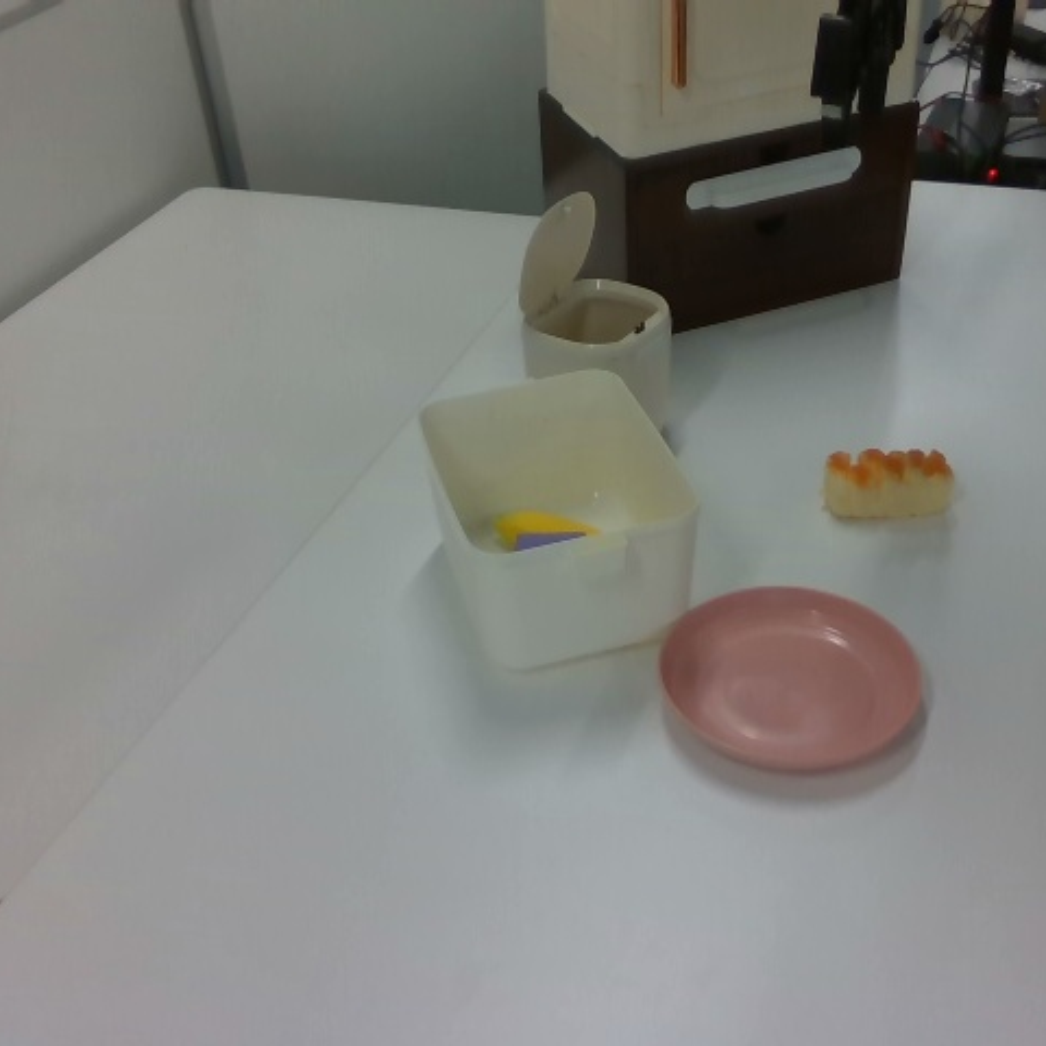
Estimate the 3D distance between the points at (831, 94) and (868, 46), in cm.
5.1
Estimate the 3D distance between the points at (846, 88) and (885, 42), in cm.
8.7
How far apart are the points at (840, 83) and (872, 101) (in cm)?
12.7
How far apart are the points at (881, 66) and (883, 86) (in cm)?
1.6
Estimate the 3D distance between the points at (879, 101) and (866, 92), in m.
0.013
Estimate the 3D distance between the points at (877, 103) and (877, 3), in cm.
10.6
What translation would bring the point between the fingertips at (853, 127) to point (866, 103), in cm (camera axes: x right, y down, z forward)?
1.8, -2.9, 2.8
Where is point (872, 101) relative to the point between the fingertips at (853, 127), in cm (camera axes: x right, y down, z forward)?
2.2, -2.9, 2.4
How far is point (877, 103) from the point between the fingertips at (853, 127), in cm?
4.4
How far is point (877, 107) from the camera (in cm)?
112.4
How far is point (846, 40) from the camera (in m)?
0.994
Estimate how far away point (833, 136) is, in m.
1.052
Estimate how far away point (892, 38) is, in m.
1.070
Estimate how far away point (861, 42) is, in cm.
102.7
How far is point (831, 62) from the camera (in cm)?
100.6
